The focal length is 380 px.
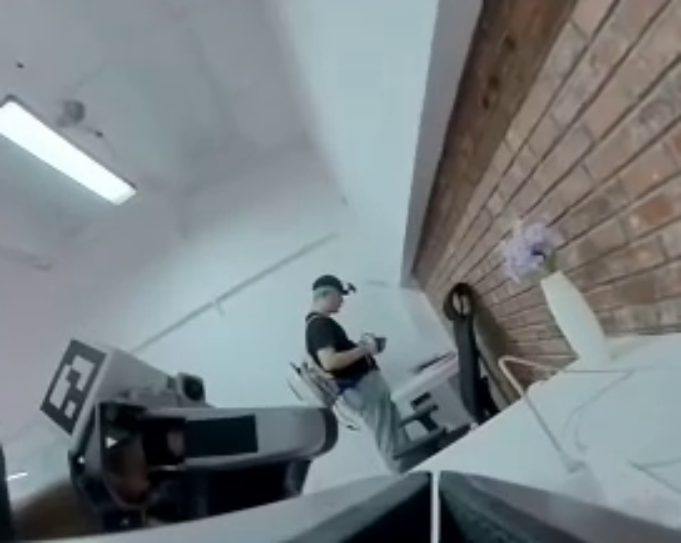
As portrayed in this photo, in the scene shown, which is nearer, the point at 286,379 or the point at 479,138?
the point at 479,138

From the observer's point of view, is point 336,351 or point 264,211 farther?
point 264,211

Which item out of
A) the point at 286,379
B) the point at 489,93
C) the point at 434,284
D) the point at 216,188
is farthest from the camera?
the point at 216,188

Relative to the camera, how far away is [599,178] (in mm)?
552

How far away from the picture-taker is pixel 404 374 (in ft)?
9.795

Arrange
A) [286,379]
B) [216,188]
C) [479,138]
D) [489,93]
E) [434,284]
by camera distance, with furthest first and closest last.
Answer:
[216,188] > [286,379] > [434,284] > [479,138] > [489,93]

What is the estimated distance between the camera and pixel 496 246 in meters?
1.165

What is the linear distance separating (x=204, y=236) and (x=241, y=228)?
1.195ft

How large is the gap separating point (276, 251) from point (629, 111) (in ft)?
10.281

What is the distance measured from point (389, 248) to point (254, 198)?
164.2 cm

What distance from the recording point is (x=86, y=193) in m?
3.165

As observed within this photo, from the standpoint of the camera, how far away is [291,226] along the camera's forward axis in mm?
3431

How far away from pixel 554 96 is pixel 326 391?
7.720 ft

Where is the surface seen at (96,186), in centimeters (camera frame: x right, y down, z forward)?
(-171.3, -58.7, 250.8)

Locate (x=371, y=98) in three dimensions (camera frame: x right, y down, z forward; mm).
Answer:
(84, -552, 1154)

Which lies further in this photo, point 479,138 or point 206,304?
point 206,304

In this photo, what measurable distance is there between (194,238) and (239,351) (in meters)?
1.114

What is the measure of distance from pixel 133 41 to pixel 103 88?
1.294 feet

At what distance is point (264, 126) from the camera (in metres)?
3.246

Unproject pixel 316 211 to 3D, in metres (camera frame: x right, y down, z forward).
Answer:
(-0.220, -0.540, 3.433)

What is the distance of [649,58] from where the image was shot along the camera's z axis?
34.7 centimetres

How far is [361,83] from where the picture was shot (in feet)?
3.827

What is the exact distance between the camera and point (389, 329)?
314.6cm
